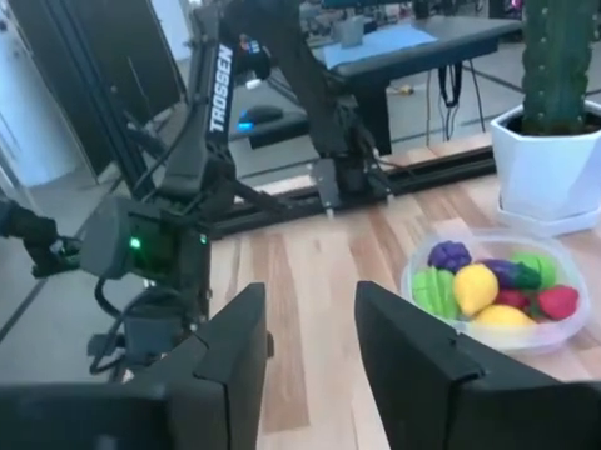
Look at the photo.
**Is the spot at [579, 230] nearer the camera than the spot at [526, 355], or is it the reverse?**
spot at [526, 355]

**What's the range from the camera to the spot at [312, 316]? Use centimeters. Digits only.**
52.2

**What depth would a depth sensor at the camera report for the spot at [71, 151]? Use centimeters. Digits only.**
392.6

